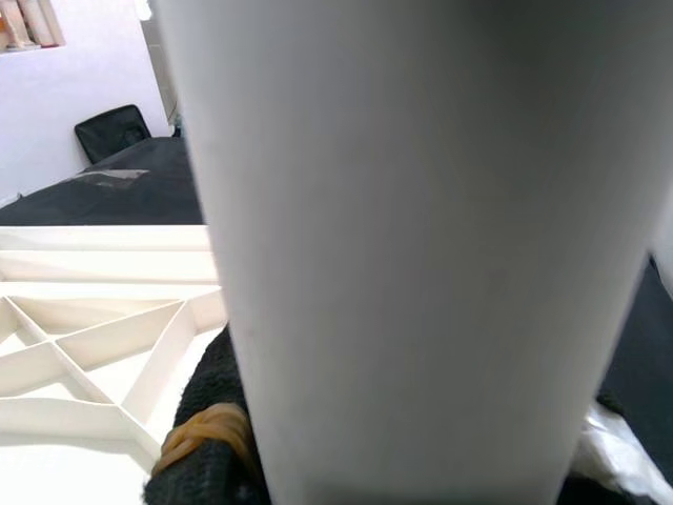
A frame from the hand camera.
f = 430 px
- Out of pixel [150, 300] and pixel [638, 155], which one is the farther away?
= pixel [150, 300]
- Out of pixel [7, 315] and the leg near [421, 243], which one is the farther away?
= pixel [7, 315]
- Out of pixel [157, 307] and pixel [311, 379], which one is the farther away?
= pixel [157, 307]
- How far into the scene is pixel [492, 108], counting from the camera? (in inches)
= 1.7
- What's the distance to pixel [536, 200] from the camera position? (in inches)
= 1.8
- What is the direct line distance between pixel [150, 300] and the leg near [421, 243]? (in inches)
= 15.0
